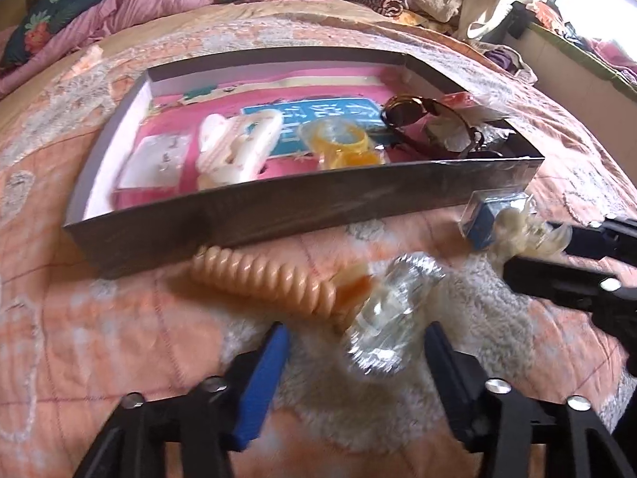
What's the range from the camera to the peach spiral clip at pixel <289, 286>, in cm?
11.3 cm
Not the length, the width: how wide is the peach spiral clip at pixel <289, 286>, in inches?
0.7 in
